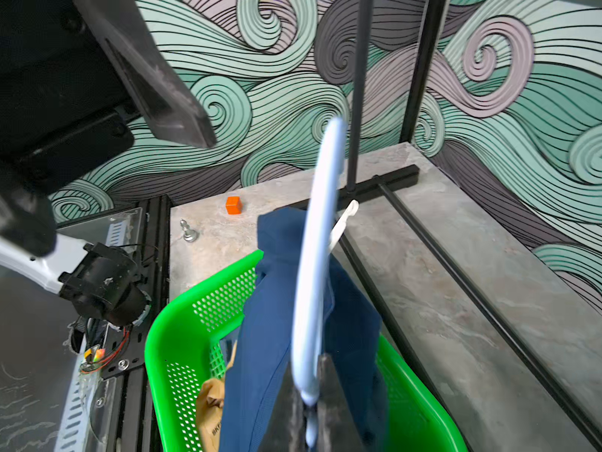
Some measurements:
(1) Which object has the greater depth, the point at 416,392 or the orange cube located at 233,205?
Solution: orange cube located at 233,205
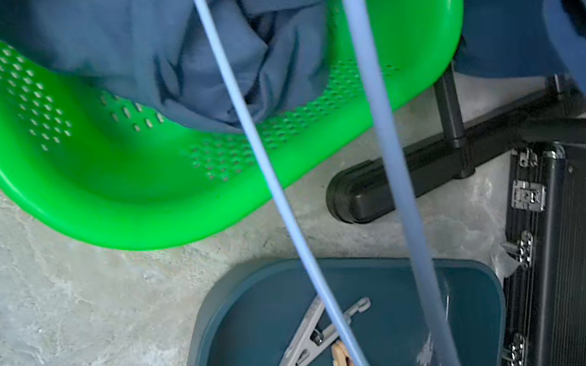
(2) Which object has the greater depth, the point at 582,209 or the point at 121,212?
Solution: point at 582,209
